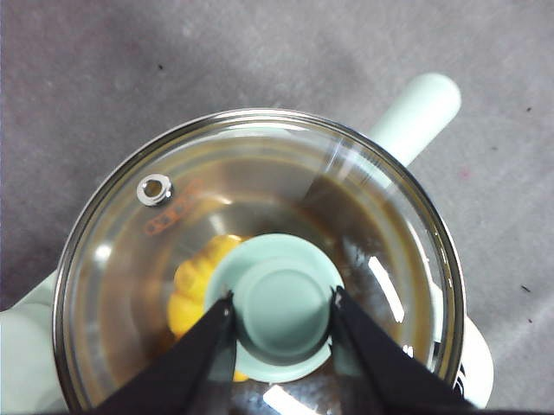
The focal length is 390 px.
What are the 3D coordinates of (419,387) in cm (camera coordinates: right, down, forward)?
(2.5, 3.3, 7.2)

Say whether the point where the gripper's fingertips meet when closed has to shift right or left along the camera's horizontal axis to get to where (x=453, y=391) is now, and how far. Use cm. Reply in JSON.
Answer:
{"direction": "right", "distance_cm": 2.9}

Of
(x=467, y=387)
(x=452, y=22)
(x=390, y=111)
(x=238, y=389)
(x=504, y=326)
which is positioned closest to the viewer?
(x=238, y=389)

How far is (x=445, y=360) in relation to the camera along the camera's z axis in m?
0.16

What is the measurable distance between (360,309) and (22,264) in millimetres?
287

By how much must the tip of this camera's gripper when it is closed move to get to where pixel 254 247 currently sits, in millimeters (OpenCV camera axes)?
(-10, -17, 3)

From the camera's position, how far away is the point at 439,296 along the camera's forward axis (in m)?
0.16

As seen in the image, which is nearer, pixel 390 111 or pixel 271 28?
pixel 390 111

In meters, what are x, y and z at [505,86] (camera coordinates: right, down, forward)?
(0.201, -0.110, 0.357)

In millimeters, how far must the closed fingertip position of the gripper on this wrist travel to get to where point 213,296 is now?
24

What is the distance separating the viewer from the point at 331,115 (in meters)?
0.34

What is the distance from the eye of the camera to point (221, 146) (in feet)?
0.51

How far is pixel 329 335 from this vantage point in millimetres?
107

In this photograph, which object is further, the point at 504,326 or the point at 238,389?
the point at 504,326

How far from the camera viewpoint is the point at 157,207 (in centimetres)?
15.4

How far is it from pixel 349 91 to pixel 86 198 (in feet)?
0.76

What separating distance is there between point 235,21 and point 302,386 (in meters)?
0.29

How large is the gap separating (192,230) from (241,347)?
5.6 cm

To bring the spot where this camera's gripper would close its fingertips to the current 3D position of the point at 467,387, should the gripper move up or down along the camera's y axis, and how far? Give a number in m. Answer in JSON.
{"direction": "down", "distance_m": 0.088}

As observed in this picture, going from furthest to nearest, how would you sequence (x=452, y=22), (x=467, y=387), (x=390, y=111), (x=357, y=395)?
(x=452, y=22) → (x=467, y=387) → (x=390, y=111) → (x=357, y=395)

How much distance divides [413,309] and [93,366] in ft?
0.42

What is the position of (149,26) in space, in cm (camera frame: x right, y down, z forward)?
(-11.1, -15.0, 32.6)

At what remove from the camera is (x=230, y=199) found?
16.0cm

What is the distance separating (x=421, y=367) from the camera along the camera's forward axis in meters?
0.08

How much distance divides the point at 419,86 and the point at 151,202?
156 mm

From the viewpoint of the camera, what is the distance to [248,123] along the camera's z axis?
15.7 centimetres

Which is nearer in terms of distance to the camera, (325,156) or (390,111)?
(325,156)
